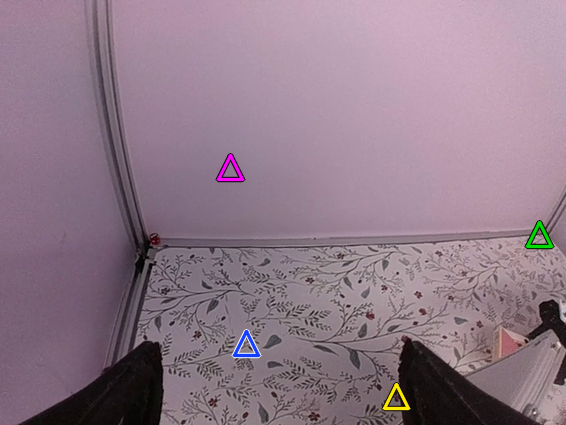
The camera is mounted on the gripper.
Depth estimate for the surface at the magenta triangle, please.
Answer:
The surface at the magenta triangle sits about 52.6 cm away.
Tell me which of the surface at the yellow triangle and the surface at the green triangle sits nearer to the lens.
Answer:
The surface at the yellow triangle is the nearer one.
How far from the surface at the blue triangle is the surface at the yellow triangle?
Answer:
I'd say 24.3 cm.
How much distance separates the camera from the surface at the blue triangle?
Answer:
It's 42.7 cm away.
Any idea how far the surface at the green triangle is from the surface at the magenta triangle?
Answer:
Roughly 92.5 cm.
